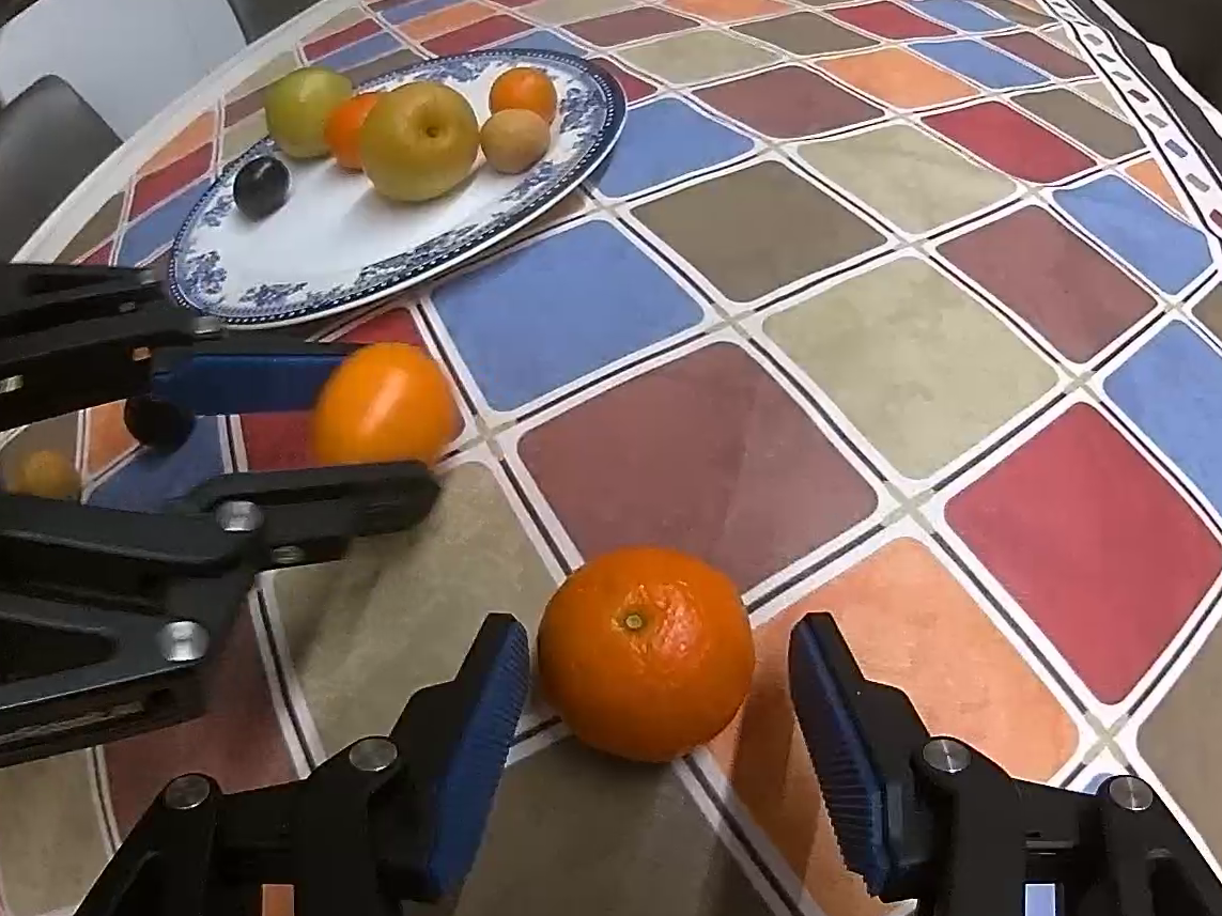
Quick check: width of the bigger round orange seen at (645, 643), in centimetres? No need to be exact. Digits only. 4
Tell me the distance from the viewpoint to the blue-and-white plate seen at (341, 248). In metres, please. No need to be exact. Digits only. 0.23
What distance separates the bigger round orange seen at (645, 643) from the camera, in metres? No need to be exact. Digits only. 0.10
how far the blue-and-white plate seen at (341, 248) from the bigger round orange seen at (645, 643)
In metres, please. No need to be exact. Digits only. 0.20
